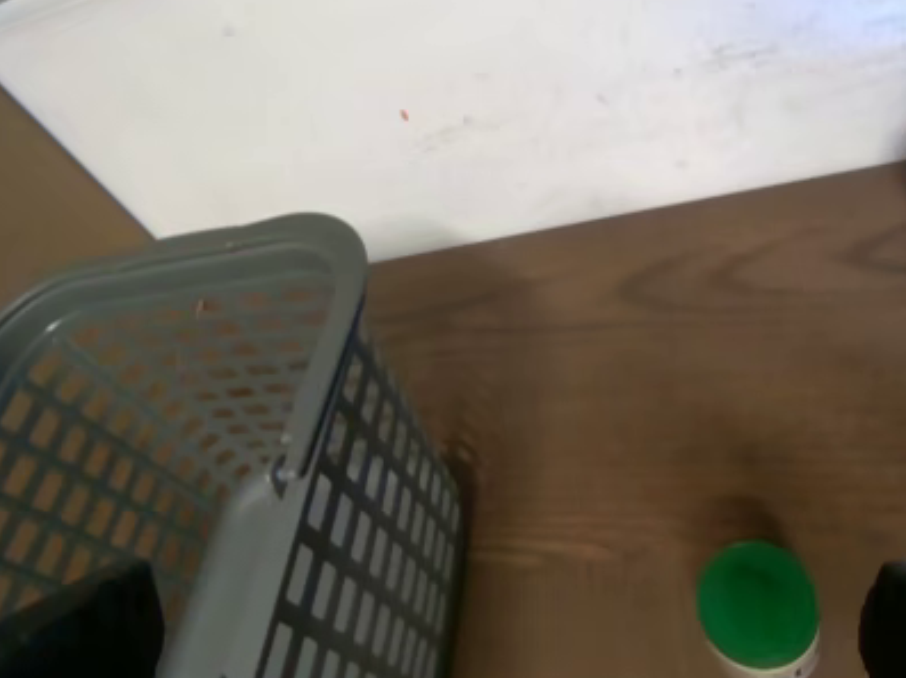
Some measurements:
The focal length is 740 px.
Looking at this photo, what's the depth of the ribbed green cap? Maybe 41.4 cm.
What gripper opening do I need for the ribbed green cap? Best guess: 6.2 cm.
